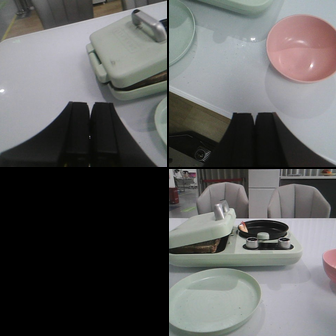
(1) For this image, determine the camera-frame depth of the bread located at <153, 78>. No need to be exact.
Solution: 368 mm.
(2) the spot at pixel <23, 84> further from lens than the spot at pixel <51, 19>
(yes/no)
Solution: No.
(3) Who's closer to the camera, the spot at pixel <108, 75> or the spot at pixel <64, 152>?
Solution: The spot at pixel <64, 152>.
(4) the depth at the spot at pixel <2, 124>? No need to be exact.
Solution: 461 mm.
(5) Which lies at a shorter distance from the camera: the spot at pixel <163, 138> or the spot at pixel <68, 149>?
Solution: The spot at pixel <68, 149>.
